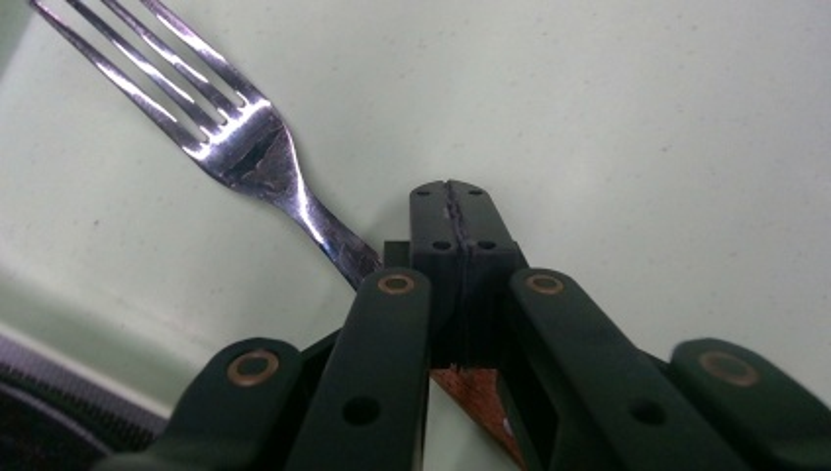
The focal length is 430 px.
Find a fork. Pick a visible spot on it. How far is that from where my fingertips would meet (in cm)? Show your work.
Where the fingertips would meet: at (453, 243), depth: about 11.2 cm
Fork: at (240, 148), depth: about 11.1 cm
Ahead = object depth - fingertip depth = 11.1 - 11.2 = -0.1 cm
Right of the fingertips: about -5.6 cm
Down from the fingertips: about -2.5 cm
Total distance = sqrt(ahead^2 + right^2 + down^2) = sqrt((-0.1)^2 + (-5.6)^2 + (-2.5)^2) = 6.1 cm
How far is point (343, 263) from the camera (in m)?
0.111
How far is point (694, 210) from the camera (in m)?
0.113
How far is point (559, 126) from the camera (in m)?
0.113
